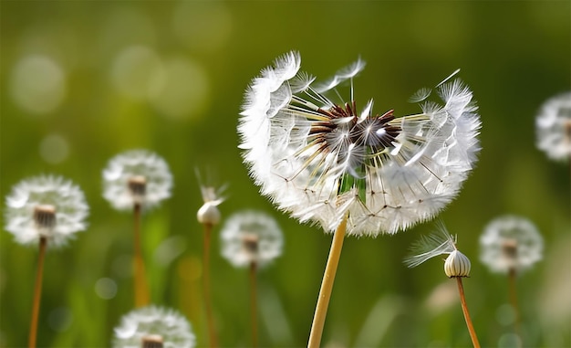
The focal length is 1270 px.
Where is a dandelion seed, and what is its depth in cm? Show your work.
Location: (355, 151)
Opposite edges: (238, 131), (472, 167)
Size in pixels = √((472 - 238)² + (167 - 131)²) = 237 px
Physical size ≈ 4.3 cm
Distance from the camera = focal length · physical size / size in pixels = 1270 · 4.3 / 237 = 23.0 cm
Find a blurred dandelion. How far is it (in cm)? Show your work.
Location: (136, 195)
Opposite edges: (136, 150), (140, 305)
Size in pixels = √((140 - 136)² + (305 - 150)²) = 155 px
Physical size ≈ 3.5 cm
Distance from the camera = focal length · physical size / size in pixels = 1270 · 3.5 / 155 = 28.7 cm
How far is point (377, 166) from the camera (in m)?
0.227
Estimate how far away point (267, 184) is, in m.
0.232
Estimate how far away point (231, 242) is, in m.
0.304
